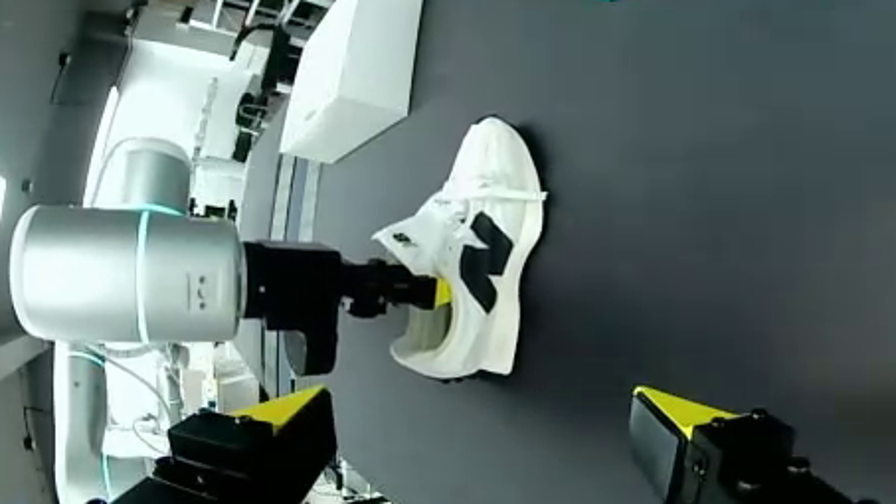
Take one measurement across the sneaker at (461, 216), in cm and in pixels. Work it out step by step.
True size ≈ 27.9 cm
Edges: (428, 374), (482, 119)
Size in the image = √((482 − 428)² + (374 − 119)²) = 261 px
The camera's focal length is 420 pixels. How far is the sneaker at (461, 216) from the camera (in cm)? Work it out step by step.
Distance from the camera = focal length × true size ÷ size in the image = 420 × 27.9 ÷ 261 = 44.9 cm
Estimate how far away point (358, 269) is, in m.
0.339
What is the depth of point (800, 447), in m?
0.210
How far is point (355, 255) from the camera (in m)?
0.801
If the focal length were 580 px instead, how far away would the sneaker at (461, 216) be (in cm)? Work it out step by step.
Distance from the camera = focal length × true size ÷ size in the image = 580 × 27.9 ÷ 261 = 62.0 cm
